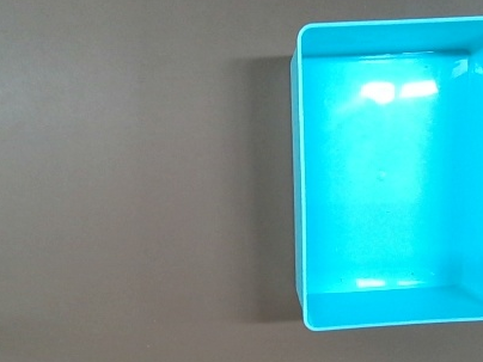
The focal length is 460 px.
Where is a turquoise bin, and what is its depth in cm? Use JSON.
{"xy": [411, 109], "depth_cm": 57.8}
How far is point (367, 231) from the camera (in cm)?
60.4
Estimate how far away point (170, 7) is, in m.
0.548
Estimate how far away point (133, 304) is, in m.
0.610
